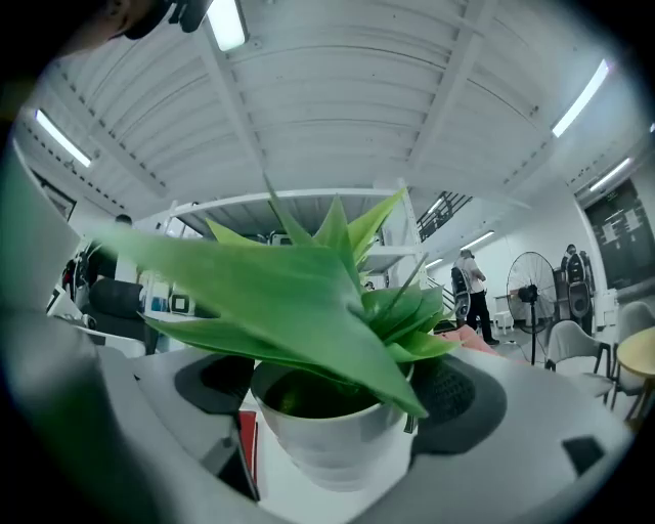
> What's the z-distance of the surface at 207,190 from the camera?
1.95m
> I need to know which of the surface at 229,168 and the surface at 228,215 is farther from the camera.
The surface at 229,168
> Depth difference? the surface at 275,180 vs. the surface at 322,137.
0.46m
> Could you work out the distance between the surface at 207,190 and the surface at 429,182?
3.37m
> Along the viewing direction, how far away is the surface at 353,184?
1.98m
